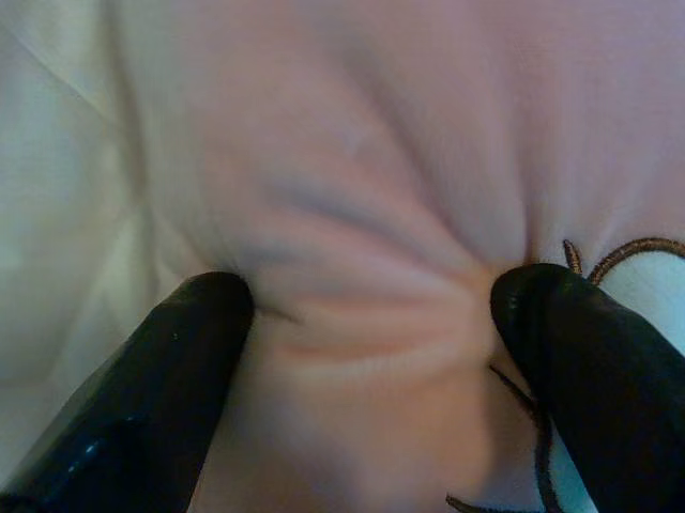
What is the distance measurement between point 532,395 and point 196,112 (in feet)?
0.302

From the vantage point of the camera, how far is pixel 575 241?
0.308 feet

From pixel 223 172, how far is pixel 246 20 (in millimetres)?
29

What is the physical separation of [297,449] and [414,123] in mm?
67

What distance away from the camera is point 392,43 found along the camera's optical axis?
0.075 meters

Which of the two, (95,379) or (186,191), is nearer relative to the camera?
(95,379)

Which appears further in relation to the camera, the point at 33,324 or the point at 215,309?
the point at 33,324

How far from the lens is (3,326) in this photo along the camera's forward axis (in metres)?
0.109

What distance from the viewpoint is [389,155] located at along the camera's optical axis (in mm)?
80

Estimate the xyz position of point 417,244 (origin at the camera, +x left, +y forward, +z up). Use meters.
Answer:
(-0.014, 0.087, 0.003)

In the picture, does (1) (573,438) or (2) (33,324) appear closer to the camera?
(1) (573,438)

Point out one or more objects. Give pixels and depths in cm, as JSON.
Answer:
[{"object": "pillow", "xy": [375, 129], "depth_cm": 7.9}]

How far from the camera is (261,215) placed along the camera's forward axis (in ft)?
0.276

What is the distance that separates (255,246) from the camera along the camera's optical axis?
0.086m

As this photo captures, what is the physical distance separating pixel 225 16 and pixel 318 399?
0.076 m

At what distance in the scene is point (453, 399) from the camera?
0.090 m

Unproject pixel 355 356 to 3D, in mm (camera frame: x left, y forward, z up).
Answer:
(-2, 89, -20)

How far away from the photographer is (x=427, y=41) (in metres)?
0.075
